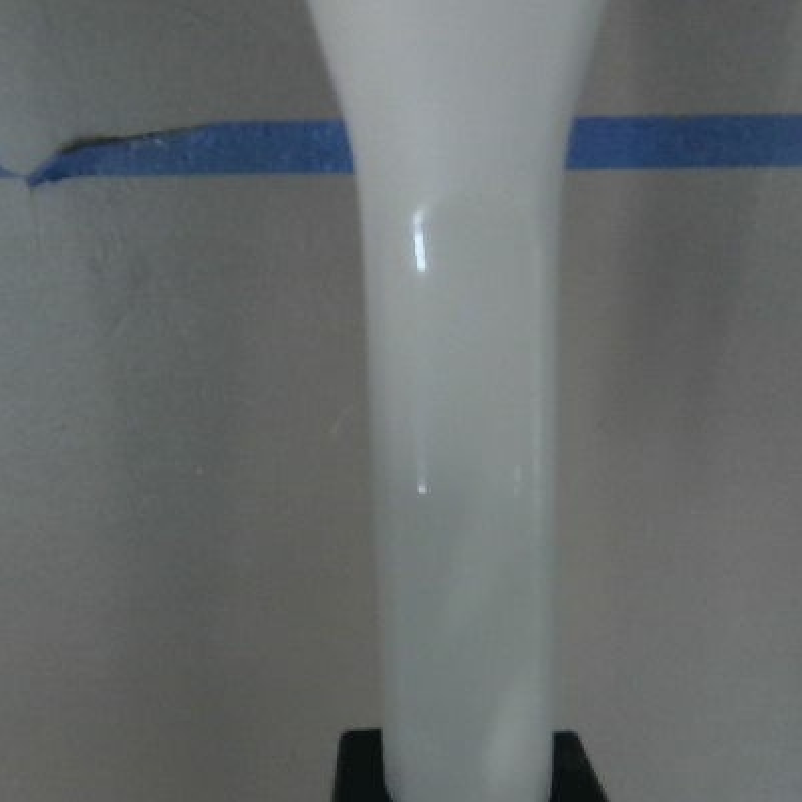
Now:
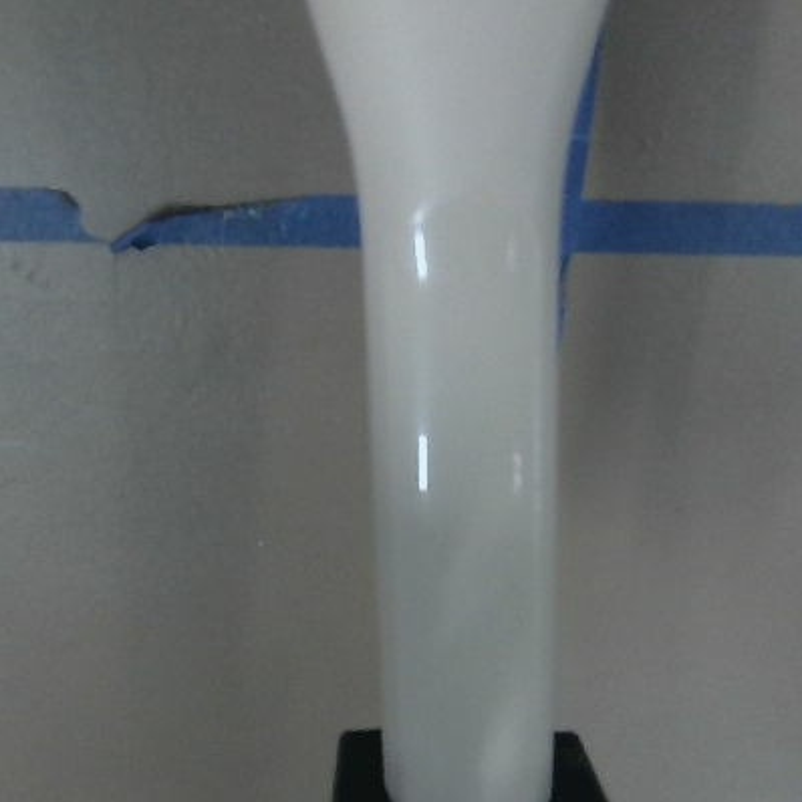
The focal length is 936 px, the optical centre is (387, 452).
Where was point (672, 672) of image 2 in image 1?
[605, 585]
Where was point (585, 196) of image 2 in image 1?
hidden
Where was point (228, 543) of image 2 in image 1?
[168, 470]
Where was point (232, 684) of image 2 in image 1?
[185, 609]
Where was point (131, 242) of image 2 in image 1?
[46, 176]
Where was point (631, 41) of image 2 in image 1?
out of view
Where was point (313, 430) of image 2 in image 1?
[238, 356]
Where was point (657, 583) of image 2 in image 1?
[583, 497]
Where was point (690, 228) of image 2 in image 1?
[582, 143]
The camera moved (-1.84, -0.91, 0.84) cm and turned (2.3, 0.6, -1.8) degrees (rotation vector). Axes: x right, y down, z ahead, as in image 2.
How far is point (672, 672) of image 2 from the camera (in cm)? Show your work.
In image 1: (605, 585)
Lens distortion: small
With the camera's turn undone = (605, 585) rotated by (-2.3, -0.6, 1.8) degrees = (591, 630)
Parallax in x = 591 − 672 = -81 px
Pixels from centre = 591 − 387 = 204 px
Depth = (focal length × move right − pixels from centre × move ahead) ÷ parallax = (936 × (-1.84) − 204 × 0.84) ÷ (-81) = (-1722.24 − 171.36) ÷ (-81) = -1893.6 ÷ (-81) = 23.4 cm
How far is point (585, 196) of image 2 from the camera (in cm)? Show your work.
In image 1: hidden, so can't triangulate
Depth by eye ≈ 16.4 cm
